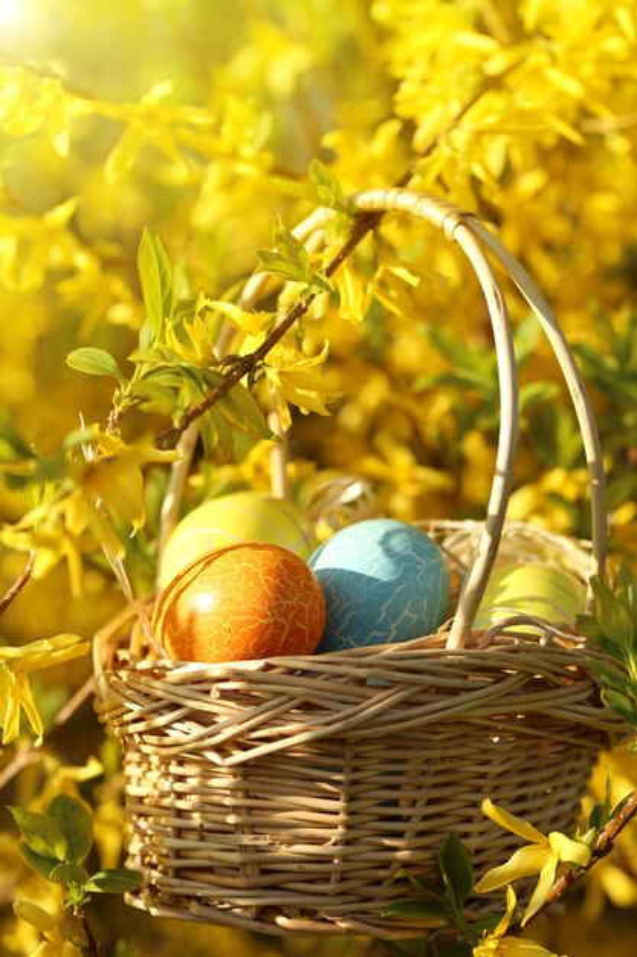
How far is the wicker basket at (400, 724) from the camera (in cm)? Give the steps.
Endpoints: (513, 254), (137, 904)
Physical size: about 21.2 cm
Size in the image = sqrt((513 - 137)^2 + (904 - 254)^2) = 751 px
Focal length: about 2550 px
Depth = focal length * physical size / size in the image = 2550 * 21.2 / 751 = 72.0 cm
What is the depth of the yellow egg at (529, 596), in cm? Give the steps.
Endpoints: (483, 597), (585, 593)
Physical size: about 3.1 cm
Size in the image = sqrt((585 - 483)^2 + (597 - 593)^2) = 102 px
Depth = focal length * physical size / size in the image = 2550 * 3.1 / 102 = 77.5 cm
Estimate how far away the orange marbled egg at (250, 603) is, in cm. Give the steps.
Endpoints: (155, 606), (326, 606)
Physical size: about 5.0 cm
Size in the image = 326 - 155 = 171 px
Depth = focal length * physical size / size in the image = 2550 * 5.0 / 171 = 74.6 cm
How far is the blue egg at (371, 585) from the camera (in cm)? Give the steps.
Endpoints: (311, 567), (448, 567)
Physical size: about 4.1 cm
Size in the image = 448 - 311 = 137 px
Depth = focal length * physical size / size in the image = 2550 * 4.1 / 137 = 76.3 cm
